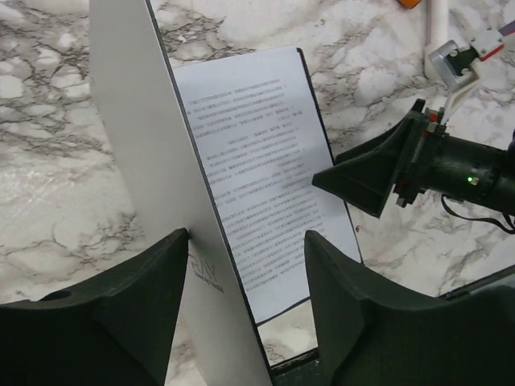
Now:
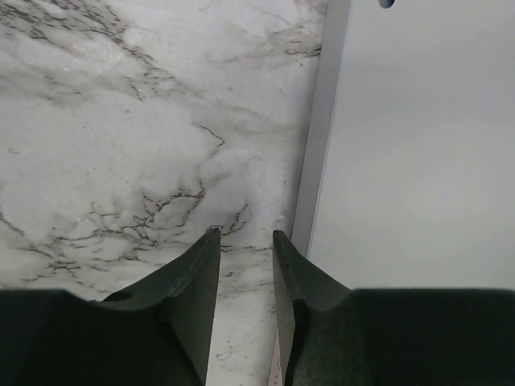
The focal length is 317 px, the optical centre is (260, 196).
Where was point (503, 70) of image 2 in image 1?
[271, 122]
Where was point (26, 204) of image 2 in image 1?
[66, 231]
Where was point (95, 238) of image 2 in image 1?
[102, 242]
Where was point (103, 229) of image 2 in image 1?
[105, 236]
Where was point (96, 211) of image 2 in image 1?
[100, 227]
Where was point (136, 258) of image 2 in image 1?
[124, 249]
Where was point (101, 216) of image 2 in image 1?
[103, 230]
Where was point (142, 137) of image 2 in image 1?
[116, 187]
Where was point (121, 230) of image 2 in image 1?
[114, 235]
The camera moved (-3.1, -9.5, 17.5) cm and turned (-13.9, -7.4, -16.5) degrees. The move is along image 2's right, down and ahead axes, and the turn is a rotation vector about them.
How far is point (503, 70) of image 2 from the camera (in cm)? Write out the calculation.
Same point in image 1: (271, 122)
Lens distortion: small
With the camera's turn undone = (271, 122) rotated by (13.9, 7.4, 16.5) degrees = (350, 46)
Parallax in x = 350 - 503 = -153 px
Pixels from centre = 350 - 260 = 90 px
Depth = (focal length * move right - pixels from centre * move ahead) / parallax = (317 * (-3.1) - 90 * 17.5) / (-153) = (-982.7 - 1575) / (-153) = -2557.7 / (-153) = 16.7 cm
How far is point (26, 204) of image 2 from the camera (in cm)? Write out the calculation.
Same point in image 1: (66, 231)
Lens distortion: small
With the camera's turn undone = (66, 231) rotated by (13.9, 7.4, 16.5) degrees = (123, 106)
Parallax in y = 106 - 204 = -98 px
Pixels from centre = 106 - 196 = -90 px
Depth = (focal length * move down - pixels from centre * move ahead) / parallax = (317 * (-9.5) - (-90) * 17.5) / (-98) = (-3011.5 - (-1575)) / (-98) = -1436.5 / (-98) = 14.7 cm
